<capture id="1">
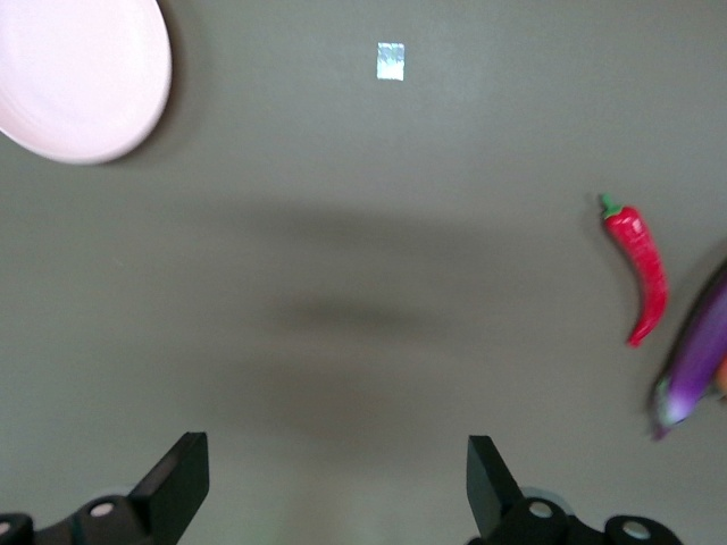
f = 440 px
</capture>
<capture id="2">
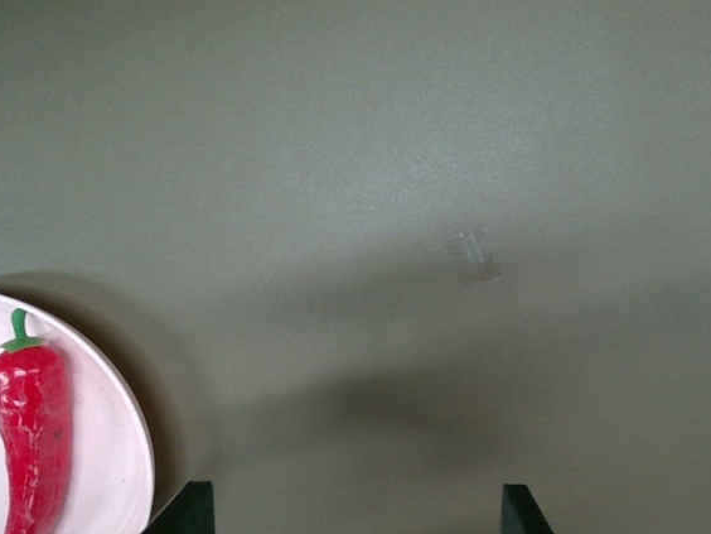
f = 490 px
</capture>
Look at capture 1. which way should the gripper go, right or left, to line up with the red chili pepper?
right
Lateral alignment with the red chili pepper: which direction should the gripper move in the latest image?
left
